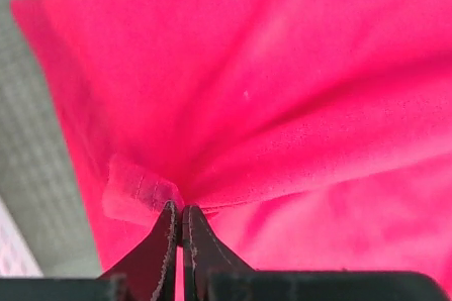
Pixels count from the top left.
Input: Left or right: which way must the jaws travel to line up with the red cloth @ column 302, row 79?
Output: right
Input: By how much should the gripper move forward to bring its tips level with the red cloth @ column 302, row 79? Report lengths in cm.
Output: around 6.5 centimeters
